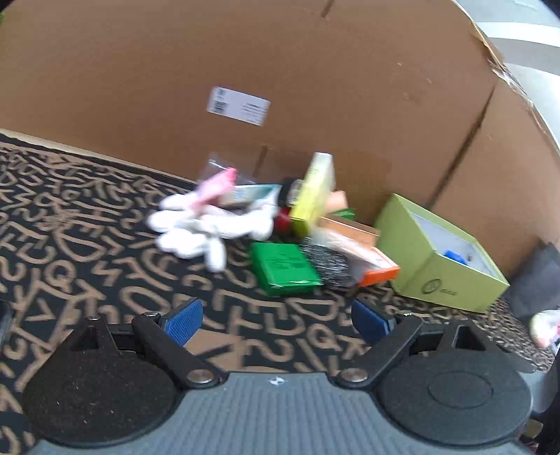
The green packet near [285, 268] and the open lime box near [452, 280] are 10.2 inches apart.
The yellow box near [313, 194] appears at a camera distance of 13.2 inches.
Looking at the point at [377, 146] and the metal scourer near [327, 264], the one further back is the point at [377, 146].
The depth of the orange box near [375, 266] is 11.4 inches.
The large cardboard carton near [315, 88] appears at a camera distance of 12.5 inches.
In camera coordinates, the green packet near [285, 268] has a depth of 10.6 inches.
The point at [447, 100] lies at roughly 12.6 inches from the camera.
The point at [131, 302] and the open lime box near [452, 280] differ in depth, and the closer of them is the point at [131, 302].
